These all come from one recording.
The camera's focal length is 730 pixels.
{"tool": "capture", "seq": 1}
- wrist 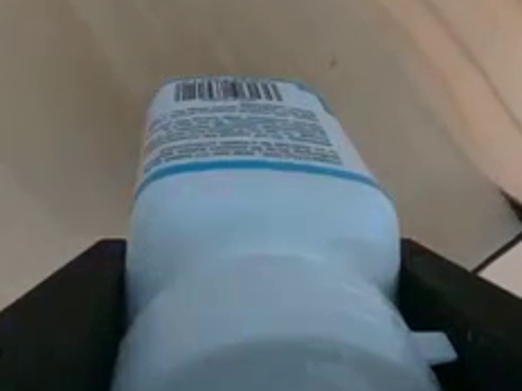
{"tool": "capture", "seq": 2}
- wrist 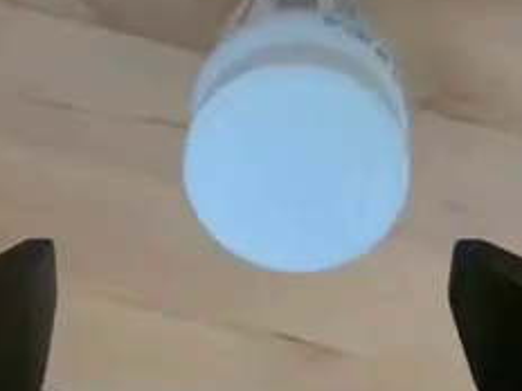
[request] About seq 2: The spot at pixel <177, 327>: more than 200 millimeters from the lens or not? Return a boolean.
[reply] True
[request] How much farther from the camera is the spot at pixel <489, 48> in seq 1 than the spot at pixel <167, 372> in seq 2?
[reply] 42 millimeters
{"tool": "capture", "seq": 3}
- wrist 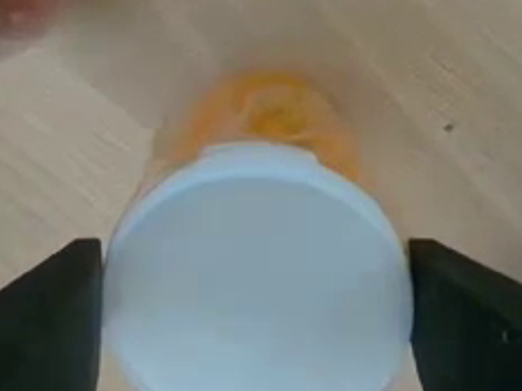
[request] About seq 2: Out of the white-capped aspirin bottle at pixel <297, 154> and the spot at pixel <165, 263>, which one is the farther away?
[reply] The spot at pixel <165, 263>
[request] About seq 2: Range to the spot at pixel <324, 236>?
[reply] About 147 millimeters
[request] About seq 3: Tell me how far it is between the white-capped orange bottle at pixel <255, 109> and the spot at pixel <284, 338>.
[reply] About 56 millimeters
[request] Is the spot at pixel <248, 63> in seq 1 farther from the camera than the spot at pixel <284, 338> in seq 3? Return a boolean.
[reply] True
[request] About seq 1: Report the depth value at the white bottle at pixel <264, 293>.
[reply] About 77 millimeters
